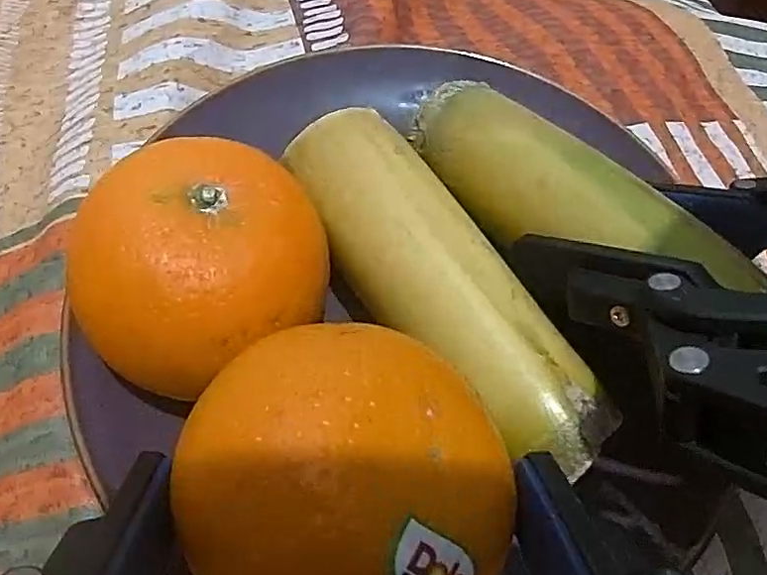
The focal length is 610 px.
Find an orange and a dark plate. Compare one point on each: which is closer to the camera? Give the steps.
Orange: pixel (195, 250), depth: about 12.1 cm
Dark plate: pixel (267, 106), depth: about 18.6 cm
Depths: 12.1 < 18.6
Answer: orange
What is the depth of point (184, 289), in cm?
12.0
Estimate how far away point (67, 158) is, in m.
0.179
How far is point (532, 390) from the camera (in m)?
0.126
